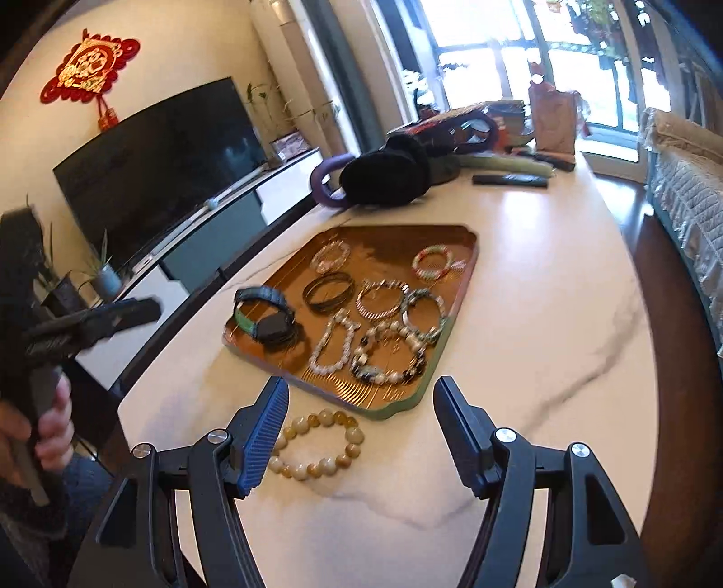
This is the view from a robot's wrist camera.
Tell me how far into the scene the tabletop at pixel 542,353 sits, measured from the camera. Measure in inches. 7.3 inches
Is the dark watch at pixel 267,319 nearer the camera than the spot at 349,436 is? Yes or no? No
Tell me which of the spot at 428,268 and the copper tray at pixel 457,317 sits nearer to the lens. The copper tray at pixel 457,317
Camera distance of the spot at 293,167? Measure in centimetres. 142.6 centimetres
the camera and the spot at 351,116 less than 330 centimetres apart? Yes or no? Yes
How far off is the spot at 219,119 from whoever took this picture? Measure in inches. 43.3 inches
